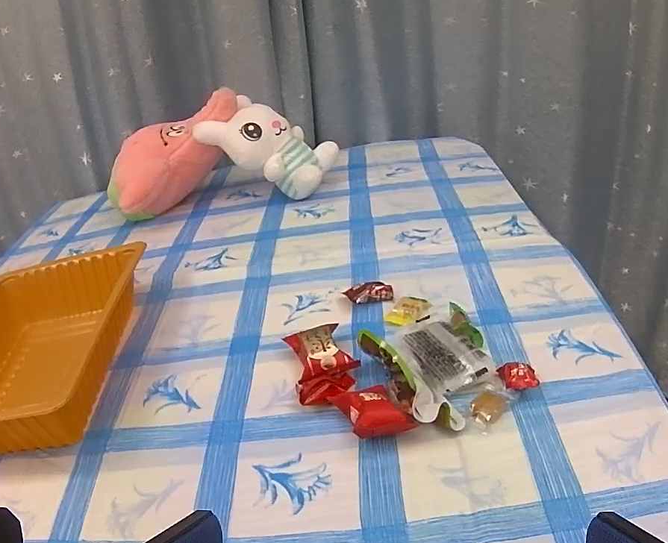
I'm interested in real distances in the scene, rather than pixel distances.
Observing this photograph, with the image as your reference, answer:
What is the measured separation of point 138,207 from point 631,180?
3.293 feet

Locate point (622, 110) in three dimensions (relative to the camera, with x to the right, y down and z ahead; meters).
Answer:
(0.586, -0.368, 1.035)

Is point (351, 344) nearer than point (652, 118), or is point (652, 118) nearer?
point (351, 344)

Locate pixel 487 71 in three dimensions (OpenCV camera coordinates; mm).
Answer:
(272, -387, 981)

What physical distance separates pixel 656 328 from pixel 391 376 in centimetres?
113.5

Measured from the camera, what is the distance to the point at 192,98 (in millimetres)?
1054

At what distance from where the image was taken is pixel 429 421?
36.5 centimetres

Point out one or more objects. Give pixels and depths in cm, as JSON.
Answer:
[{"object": "tray", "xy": [26, 359], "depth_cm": 55.9}, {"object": "table", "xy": [407, 538], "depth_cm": 31.1}, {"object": "snacks", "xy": [407, 359], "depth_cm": 44.1}]

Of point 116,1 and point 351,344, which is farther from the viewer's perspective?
point 116,1

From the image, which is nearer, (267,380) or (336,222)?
(267,380)

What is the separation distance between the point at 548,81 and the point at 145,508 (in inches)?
37.63

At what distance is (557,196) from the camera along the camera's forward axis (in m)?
1.062

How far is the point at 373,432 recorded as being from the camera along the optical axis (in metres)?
0.378

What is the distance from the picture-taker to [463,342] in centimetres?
43.7

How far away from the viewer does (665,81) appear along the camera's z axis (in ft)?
3.213

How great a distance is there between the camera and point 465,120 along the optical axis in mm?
1028

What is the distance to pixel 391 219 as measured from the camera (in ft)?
2.293

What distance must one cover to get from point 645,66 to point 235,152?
837 millimetres
